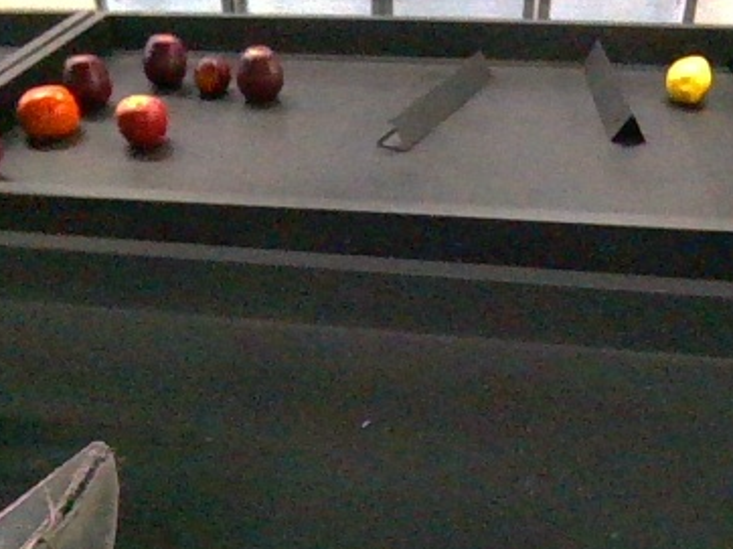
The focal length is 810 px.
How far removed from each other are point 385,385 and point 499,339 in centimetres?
13.1

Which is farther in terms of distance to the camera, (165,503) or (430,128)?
(430,128)

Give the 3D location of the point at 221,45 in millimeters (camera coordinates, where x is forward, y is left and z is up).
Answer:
(1561, 277, 438)

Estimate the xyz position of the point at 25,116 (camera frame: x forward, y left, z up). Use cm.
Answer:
(122.2, 51.2, 23.7)

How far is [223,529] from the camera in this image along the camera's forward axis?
612mm

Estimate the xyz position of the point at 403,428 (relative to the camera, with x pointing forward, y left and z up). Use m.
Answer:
(0.701, -0.033, -0.135)

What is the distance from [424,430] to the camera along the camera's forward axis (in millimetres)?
701

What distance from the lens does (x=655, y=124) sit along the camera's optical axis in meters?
1.244

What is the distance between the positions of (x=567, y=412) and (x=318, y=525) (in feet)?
0.816

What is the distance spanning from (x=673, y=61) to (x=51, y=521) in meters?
1.562

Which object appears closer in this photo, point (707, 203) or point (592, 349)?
point (592, 349)

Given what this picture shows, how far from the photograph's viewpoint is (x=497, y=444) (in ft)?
2.236

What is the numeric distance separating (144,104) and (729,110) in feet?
2.988

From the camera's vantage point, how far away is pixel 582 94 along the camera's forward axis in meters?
1.368

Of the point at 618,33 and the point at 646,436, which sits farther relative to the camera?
the point at 618,33

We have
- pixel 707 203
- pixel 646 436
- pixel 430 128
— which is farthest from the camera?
pixel 430 128

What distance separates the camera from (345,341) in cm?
81.5

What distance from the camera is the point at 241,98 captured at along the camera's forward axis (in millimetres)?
1373

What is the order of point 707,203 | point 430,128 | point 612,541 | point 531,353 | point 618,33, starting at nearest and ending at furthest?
point 612,541, point 531,353, point 707,203, point 430,128, point 618,33

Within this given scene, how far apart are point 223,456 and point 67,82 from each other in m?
0.863

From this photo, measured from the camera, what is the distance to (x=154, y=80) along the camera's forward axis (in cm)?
140.9

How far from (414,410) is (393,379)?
4.7 centimetres

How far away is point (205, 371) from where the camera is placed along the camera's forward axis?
77.8 cm
